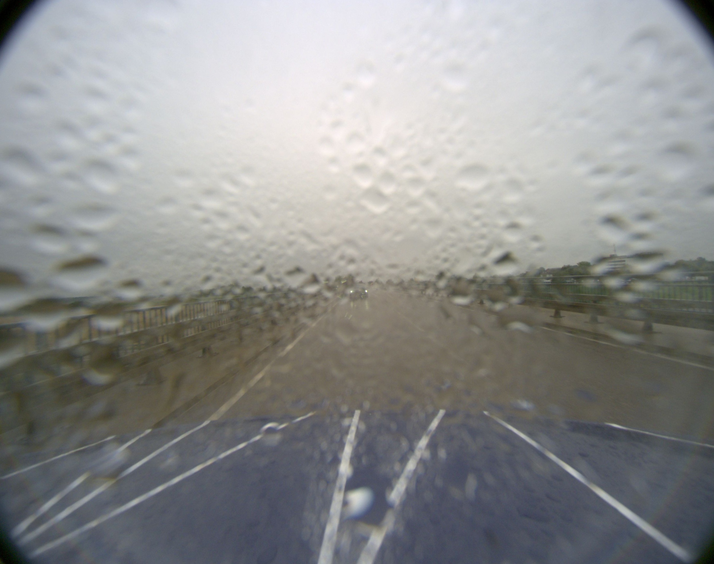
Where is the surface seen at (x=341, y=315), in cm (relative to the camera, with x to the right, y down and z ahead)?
(-82, 155, 1259)

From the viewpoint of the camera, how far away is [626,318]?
20.1 feet

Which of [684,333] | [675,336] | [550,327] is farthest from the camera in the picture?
[550,327]

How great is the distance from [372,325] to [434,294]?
1518 centimetres

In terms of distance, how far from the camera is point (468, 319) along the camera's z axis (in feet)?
32.5

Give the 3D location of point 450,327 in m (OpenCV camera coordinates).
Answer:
(3.16, 1.46, 8.61)

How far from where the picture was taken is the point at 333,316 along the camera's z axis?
12.2 meters

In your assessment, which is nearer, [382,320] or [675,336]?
[675,336]

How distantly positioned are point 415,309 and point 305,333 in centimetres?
766

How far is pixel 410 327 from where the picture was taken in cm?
881

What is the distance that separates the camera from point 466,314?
11.5 meters

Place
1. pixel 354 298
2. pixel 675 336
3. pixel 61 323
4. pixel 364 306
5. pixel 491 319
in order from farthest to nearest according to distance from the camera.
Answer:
1. pixel 61 323
2. pixel 354 298
3. pixel 364 306
4. pixel 491 319
5. pixel 675 336

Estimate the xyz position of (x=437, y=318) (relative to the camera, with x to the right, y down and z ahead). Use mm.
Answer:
(3373, 1430, 10690)

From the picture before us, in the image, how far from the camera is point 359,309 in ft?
48.6

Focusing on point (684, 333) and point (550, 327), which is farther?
point (550, 327)

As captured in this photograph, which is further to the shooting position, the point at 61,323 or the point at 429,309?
the point at 61,323

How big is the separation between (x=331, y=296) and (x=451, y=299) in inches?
531

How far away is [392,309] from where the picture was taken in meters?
14.1

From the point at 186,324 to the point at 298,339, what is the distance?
2870 millimetres

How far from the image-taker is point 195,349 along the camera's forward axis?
441 centimetres

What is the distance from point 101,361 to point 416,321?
29.3ft

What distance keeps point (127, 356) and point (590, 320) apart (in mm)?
11514

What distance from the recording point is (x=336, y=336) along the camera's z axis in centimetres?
783
